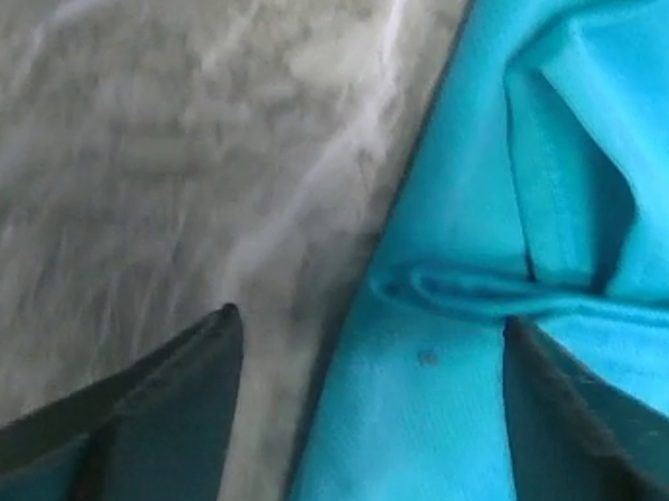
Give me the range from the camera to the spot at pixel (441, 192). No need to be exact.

17 centimeters

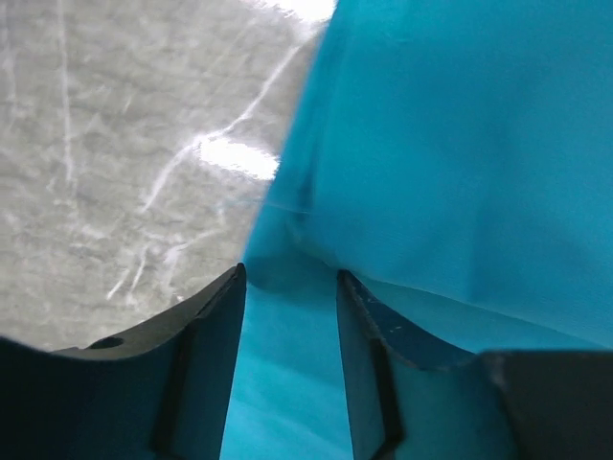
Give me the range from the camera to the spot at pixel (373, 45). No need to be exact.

11 centimeters

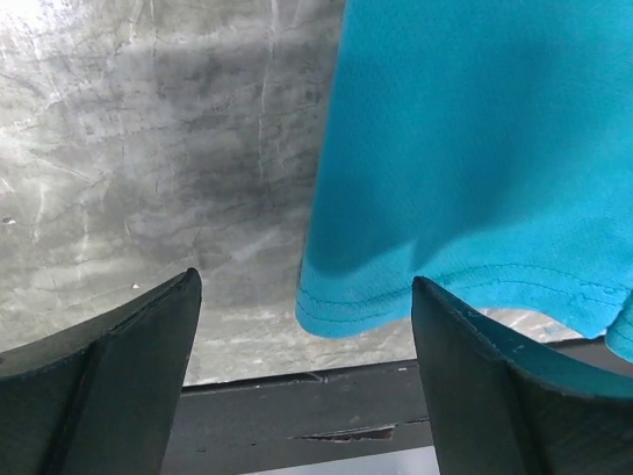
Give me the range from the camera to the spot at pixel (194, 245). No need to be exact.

15 centimeters

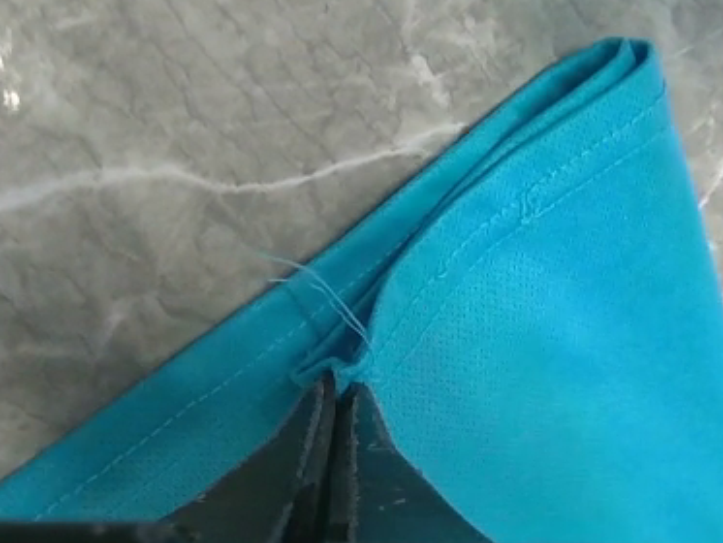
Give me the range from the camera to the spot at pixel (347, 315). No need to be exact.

16 centimeters

